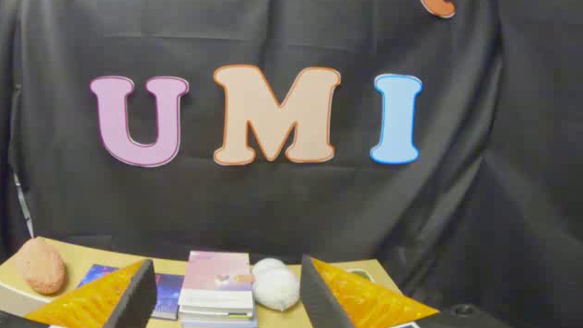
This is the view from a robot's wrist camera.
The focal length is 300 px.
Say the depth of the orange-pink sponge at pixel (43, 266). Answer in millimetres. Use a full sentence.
Along the camera's viewing axis, the orange-pink sponge at pixel (43, 266) is 513 mm out.

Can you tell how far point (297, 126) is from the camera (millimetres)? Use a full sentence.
Point (297, 126) is at a depth of 882 mm.

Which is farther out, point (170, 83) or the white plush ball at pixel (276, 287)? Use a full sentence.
Of point (170, 83) and the white plush ball at pixel (276, 287), the more remote from the camera is point (170, 83).

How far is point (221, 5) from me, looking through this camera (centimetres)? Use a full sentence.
The camera is separated from point (221, 5) by 75.9 cm.

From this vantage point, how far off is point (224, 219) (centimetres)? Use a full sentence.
The depth of point (224, 219) is 92.4 cm.

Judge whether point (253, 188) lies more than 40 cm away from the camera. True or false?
true

